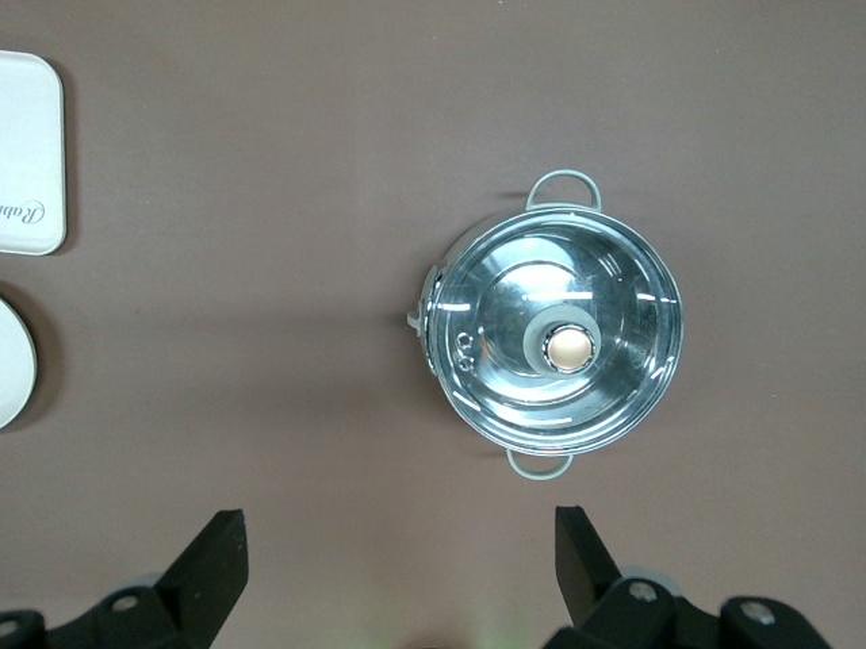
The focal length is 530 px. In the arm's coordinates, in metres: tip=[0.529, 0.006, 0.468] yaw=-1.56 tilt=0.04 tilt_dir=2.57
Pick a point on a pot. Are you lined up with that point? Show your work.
Pot: at (555, 342)
Going straight down, the gripper lands at: (430, 332)
Error right in the image: about 0.109 m
Error up in the image: about 0.000 m
Image right, in the arm's axes = (cos(yaw), sin(yaw)) = (cos(-1.56), sin(-1.56)) = (0.011, -1.000)
Image up, in the arm's axes = (-sin(yaw), cos(yaw)) = (1.000, 0.011)
Move = error right * image right + error up * image up = 0.109 * (0.011, -1.000) + 0.000 * (1.000, 0.011) = (0.001, -0.109) m
Goal = tip + move = (0.529, 0.006) + (0.001, -0.109) = (0.530, -0.103) m
Length of the move = sqrt(0.001^2 + (-0.109)^2) = 0.109 m
Lined up (within 0.02 m)? 0.109 >= 0.02, so no
